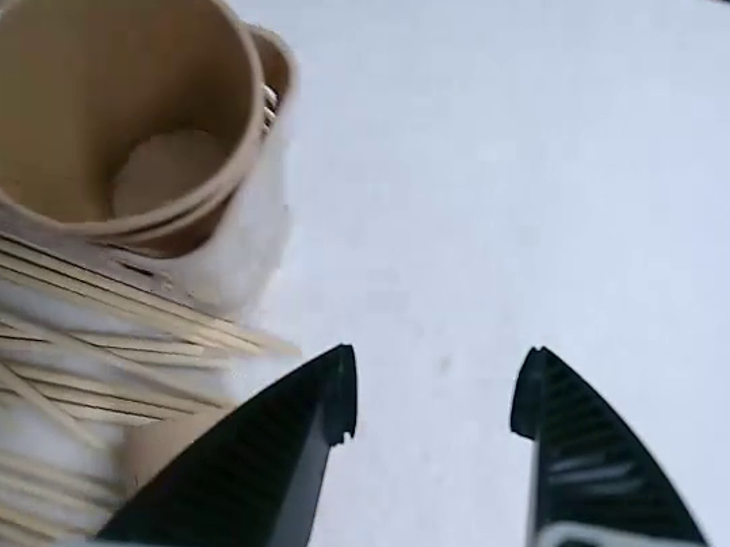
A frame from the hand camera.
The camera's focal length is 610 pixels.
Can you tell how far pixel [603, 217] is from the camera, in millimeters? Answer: About 351 millimeters.
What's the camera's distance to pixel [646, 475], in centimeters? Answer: About 9.2 centimeters.
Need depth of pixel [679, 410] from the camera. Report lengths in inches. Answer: About 13.2 inches.
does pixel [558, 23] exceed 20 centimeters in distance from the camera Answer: Yep.
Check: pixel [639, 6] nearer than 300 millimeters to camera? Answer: Nope.
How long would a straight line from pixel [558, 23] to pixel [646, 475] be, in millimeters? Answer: About 339 millimeters.
